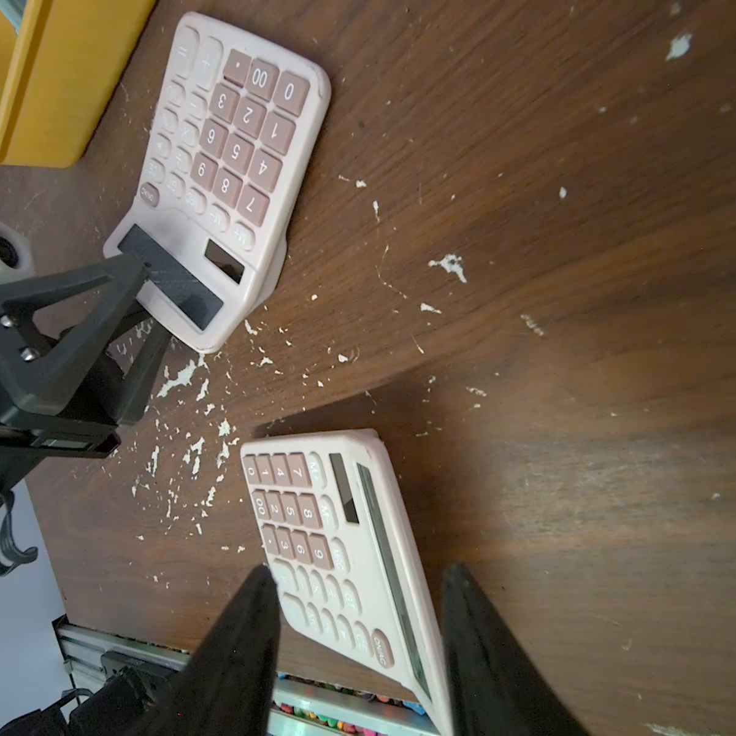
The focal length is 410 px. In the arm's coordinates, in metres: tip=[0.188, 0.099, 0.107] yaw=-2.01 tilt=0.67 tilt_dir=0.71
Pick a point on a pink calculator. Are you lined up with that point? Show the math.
Pink calculator: pixel (229, 159)
Where the gripper would land if it went straight down: (496, 445)
Gap right in the picture: about -0.139 m
Gap up in the picture: about 0.119 m
Picture right, in the arm's axes = (cos(yaw), sin(yaw)) = (cos(-2.01), sin(-2.01)) = (-0.425, -0.905)
Picture up, in the arm's axes = (-sin(yaw), cos(yaw)) = (0.905, -0.425)
Move = gap right * picture right + gap up * picture up = -0.139 * (-0.425, -0.905) + 0.119 * (0.905, -0.425) = (0.167, 0.075) m
Goal = tip + move = (0.188, 0.099) + (0.167, 0.075) = (0.355, 0.174) m
Length of the move = sqrt(0.167^2 + 0.075^2) = 0.183 m
Lined up (within 0.02 m)? 0.183 >= 0.02, so no
